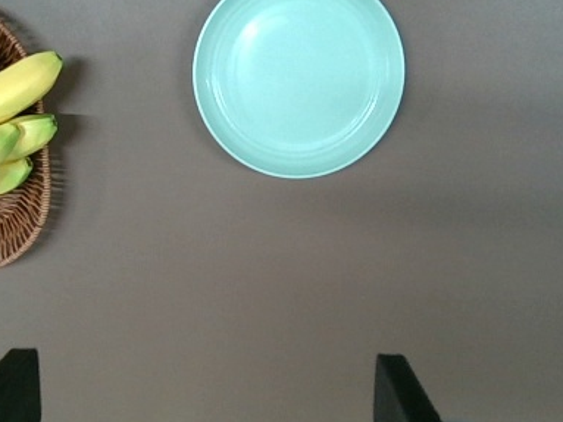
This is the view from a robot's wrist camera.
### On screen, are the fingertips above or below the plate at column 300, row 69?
below

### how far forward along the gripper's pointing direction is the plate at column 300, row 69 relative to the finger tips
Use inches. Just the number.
15.9

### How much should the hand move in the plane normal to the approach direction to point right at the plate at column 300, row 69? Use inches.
right 2.5 and up 5.0

